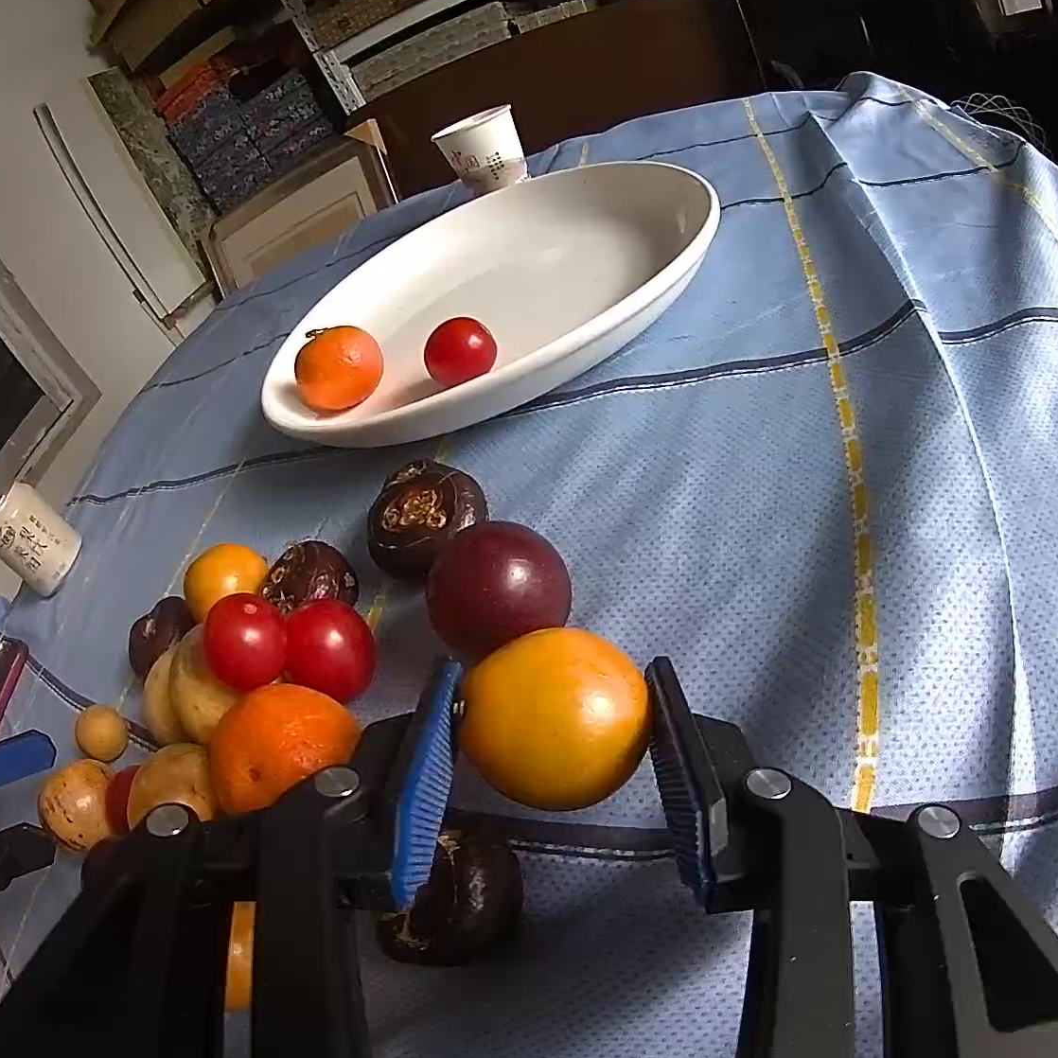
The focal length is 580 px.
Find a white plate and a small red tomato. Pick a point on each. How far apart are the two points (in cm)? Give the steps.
White plate: pixel (564, 262), depth ≈ 30.9 cm
Small red tomato: pixel (459, 348), depth ≈ 22.9 cm
Offset in the image plane ≈ 8.9 cm
Depth offset = 30.9 - 22.9 = 8.0 cm
Straight-line distance = sqrt(offset in the image plane^2 + depth offset^2) = sqrt(8.9^2 + 8.0^2) = 12.0 cm
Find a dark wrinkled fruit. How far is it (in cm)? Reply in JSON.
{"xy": [469, 899], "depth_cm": 10.3}
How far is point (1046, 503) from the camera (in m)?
0.120
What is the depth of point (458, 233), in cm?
36.3
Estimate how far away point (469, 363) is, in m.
0.231
